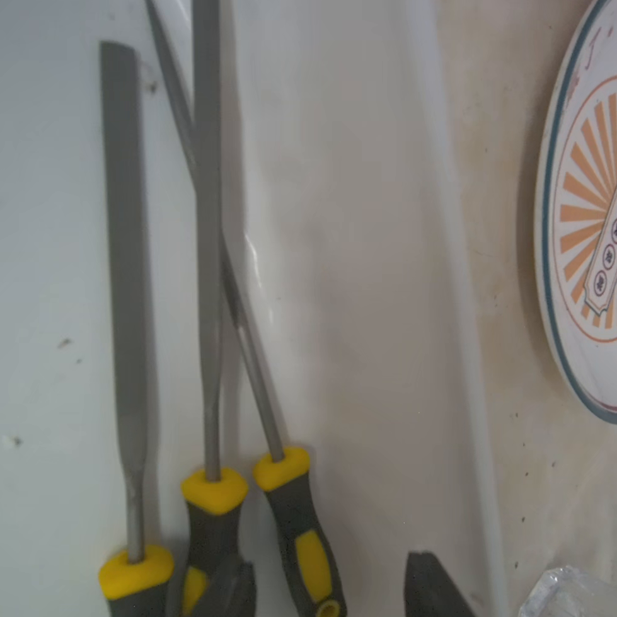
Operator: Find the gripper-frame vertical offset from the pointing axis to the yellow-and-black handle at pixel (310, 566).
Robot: down: 29 millimetres
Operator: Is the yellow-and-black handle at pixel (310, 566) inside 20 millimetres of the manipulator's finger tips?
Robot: no
